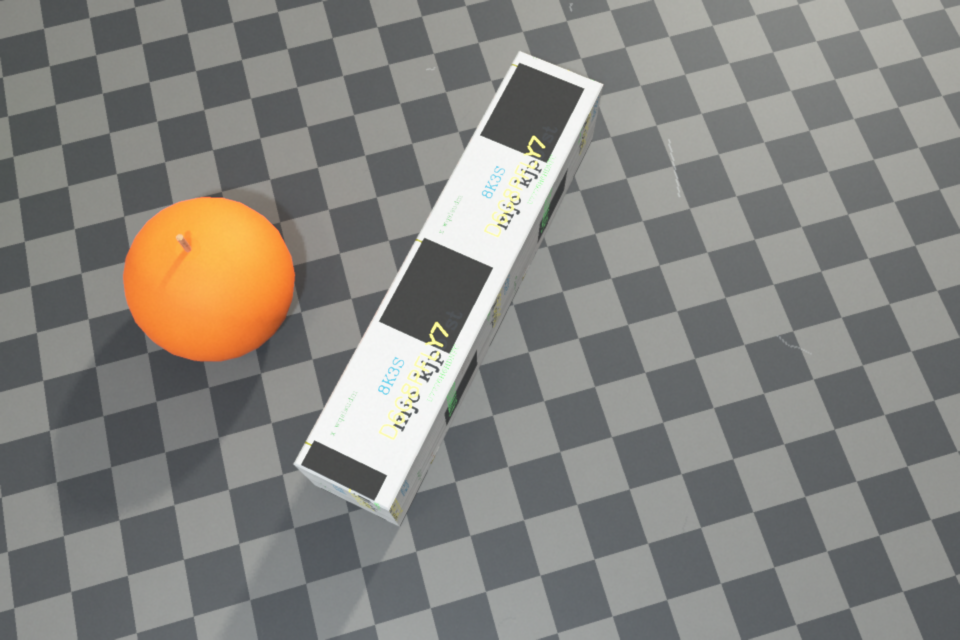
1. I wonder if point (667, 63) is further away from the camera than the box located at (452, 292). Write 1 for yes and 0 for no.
1
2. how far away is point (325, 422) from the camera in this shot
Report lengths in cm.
Maybe 33.0 cm.
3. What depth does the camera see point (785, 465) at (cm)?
Looks like 37.0 cm.
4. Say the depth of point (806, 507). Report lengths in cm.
It's 36.4 cm away.
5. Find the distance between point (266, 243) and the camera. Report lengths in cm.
That's 35.1 cm.
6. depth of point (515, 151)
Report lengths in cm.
I'd say 36.6 cm.
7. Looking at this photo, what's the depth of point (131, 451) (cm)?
It's about 37.4 cm away.
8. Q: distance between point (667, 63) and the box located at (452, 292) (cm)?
Approximately 16.9 cm.
